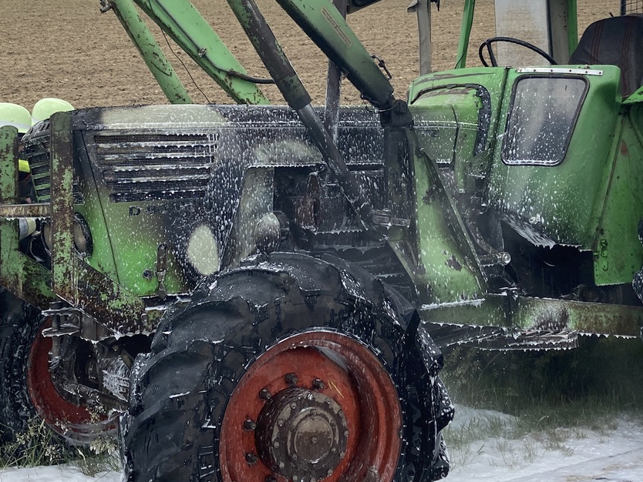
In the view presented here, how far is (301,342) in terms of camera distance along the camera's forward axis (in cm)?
329

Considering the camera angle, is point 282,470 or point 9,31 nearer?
point 282,470

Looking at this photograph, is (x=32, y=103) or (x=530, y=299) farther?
(x=32, y=103)

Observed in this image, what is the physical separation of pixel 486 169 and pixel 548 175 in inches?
11.9

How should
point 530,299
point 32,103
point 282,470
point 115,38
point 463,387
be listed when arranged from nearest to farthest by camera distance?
point 282,470 < point 530,299 < point 463,387 < point 32,103 < point 115,38

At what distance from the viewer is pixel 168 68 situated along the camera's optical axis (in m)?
6.03

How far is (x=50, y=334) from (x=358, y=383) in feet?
4.81

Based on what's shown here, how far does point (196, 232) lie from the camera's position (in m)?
4.01

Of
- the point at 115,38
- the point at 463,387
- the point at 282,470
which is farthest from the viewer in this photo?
the point at 115,38

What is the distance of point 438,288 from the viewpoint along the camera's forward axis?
176 inches

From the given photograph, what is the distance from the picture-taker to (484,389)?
18.5 ft

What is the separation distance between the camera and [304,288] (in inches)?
127

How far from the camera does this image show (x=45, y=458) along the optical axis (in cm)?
499

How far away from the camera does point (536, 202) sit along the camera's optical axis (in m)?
4.70

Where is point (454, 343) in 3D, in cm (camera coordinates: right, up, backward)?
(56, -43, -440)

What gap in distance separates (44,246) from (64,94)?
1185cm

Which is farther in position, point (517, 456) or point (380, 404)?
point (517, 456)

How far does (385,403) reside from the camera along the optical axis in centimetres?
349

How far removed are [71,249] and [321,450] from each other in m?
1.23

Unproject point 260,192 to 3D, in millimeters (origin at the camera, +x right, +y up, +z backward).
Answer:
(-252, 202, -4172)

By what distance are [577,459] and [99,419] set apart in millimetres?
2326

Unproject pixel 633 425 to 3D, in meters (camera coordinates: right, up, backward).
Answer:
(1.54, -0.90, -5.24)

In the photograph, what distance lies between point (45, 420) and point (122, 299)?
161 cm
